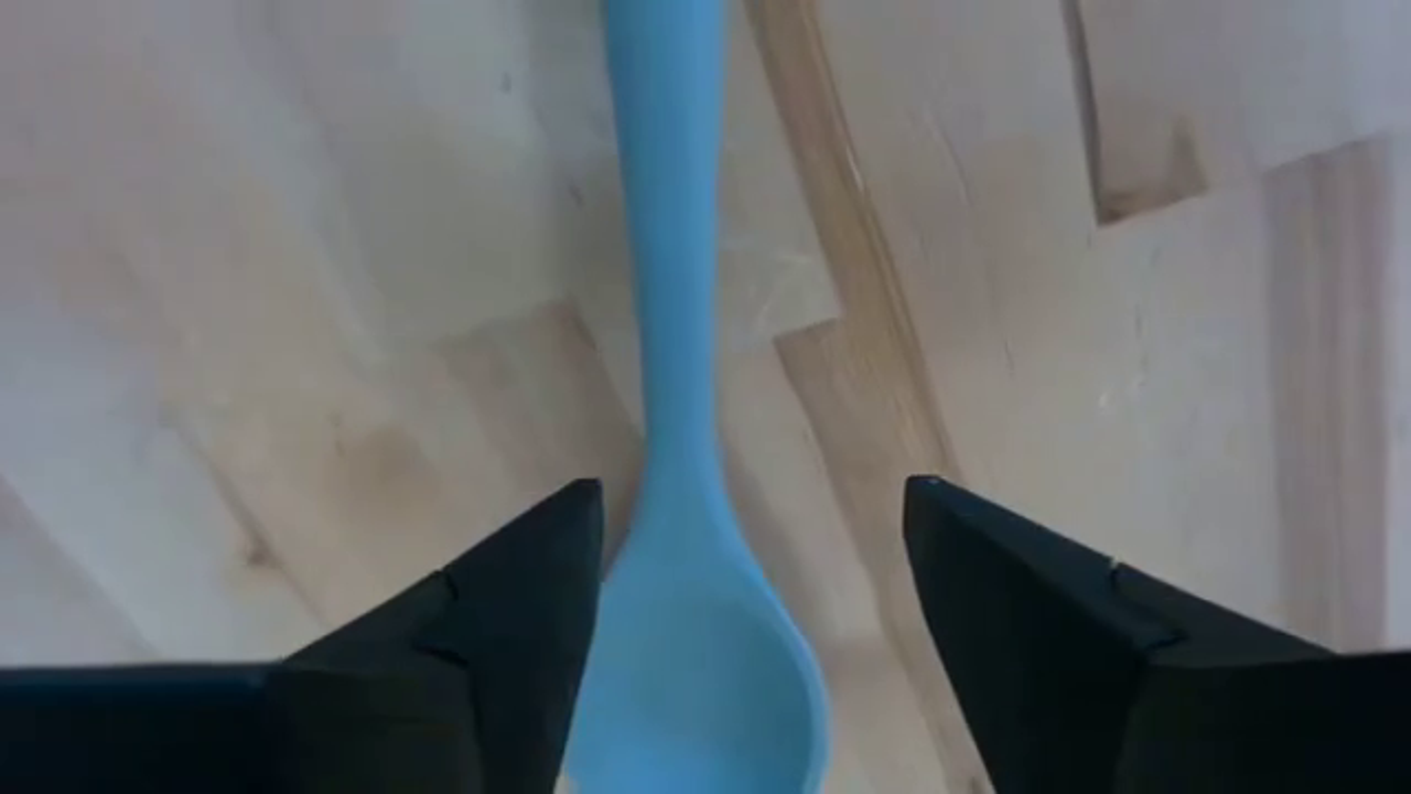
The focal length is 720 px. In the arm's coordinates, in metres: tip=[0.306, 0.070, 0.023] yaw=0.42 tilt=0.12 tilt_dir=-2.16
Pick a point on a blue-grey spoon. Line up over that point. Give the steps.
Blue-grey spoon: pixel (671, 442)
Spot straight below the gripper: (774, 428)
Gap right in the picture: about -0.018 m
Gap up in the picture: about 0.001 m
Picture right, in the arm's axes = (cos(yaw), sin(yaw)) = (cos(0.42), sin(0.42)) = (0.913, 0.408)
Picture up, in the arm's axes = (-sin(yaw), cos(yaw)) = (-0.408, 0.913)
Move = gap right * picture right + gap up * picture up = -0.018 * (0.913, 0.408) + 0.001 * (-0.408, 0.913) = (-0.017, -0.006) m
New position = tip + move = (0.306, 0.070) + (-0.017, -0.006) = (0.289, 0.064) m
Length of the move = sqrt((-0.017)^2 + (-0.006)^2) = 0.018 m
Lined up before moving (within 0.02 m)? 0.018 < 0.02, so yes
